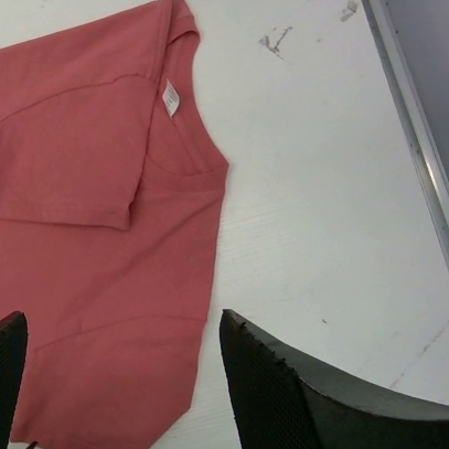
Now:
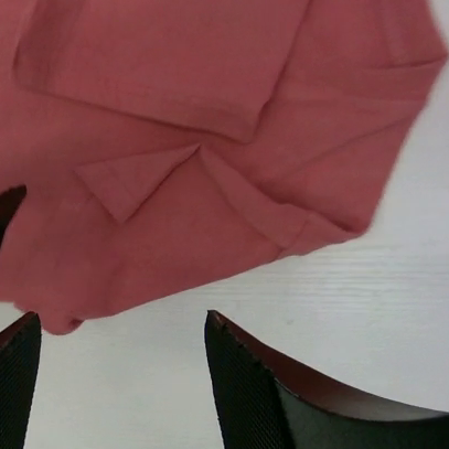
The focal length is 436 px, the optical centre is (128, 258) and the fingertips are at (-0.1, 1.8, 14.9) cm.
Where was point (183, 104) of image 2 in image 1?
[82, 211]
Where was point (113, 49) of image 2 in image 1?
[34, 185]
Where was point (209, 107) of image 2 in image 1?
[97, 210]
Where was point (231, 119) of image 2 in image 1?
[112, 215]
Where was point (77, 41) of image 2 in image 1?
[10, 184]
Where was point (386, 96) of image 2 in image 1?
[202, 189]
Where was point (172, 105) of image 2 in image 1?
[75, 212]
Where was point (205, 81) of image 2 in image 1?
[93, 195]
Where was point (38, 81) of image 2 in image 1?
out of view
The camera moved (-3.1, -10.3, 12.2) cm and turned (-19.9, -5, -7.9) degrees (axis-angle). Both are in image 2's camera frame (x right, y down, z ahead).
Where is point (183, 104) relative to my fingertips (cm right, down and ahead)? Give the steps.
In image 1: (82, 211)
Lens distortion: small
Corrected for the turn = (82, 211) rotated by (19.9, 5, 7.9) degrees = (136, 42)
Parallax in y = 42 - 104 = -62 px
Pixels from centre = 42 - 258 = -216 px
Depth = (focal length × move down - pixels from centre × move ahead) / parallax = (436 × (-10.3) - (-216) × 12.2) / (-62) = (-4490.8 - (-2635.2)) / (-62) = -1855.6 / (-62) = 29.9 cm
Right of the camera = (x - centre x) × depth / focal length = (183 - 128) × 29.9 / 436 = 3.8 cm
Down from the camera = (y - centre y) × depth / focal length = (104 - 258) × 29.9 / 436 = -10.6 cm
From the fingertips = (right, down, depth) - fingertips = (3.8, -10.6, 29.9) - (-0.1, 1.8, 14.9) = (3.9, -12.4, 15.0) cm
Between the fingers? no
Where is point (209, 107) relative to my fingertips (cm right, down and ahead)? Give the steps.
In image 1: (97, 210)
Lens distortion: small
Corrected for the turn = (97, 210) rotated by (19.9, 5, 7.9) degrees = (153, 43)
Parallax in y = 43 - 107 = -64 px
Pixels from centre = 43 - 258 = -215 px
Depth = (focal length × move down - pixels from centre × move ahead) / parallax = (436 × (-10.3) - (-215) × 12.2) / (-64) = (-4490.8 - (-2623)) / (-64) = -1867.8 / (-64) = 29.2 cm
Right of the camera = (x - centre x) × depth / focal length = (209 - 128) × 29.2 / 436 = 5.4 cm
Down from the camera = (y - centre y) × depth / focal length = (107 - 258) × 29.2 / 436 = -10.1 cm
From the fingertips = (right, down, depth) - fingertips = (5.4, -10.1, 29.2) - (-0.1, 1.8, 14.9) = (5.5, -11.9, 14.3) cm
Between the fingers? no
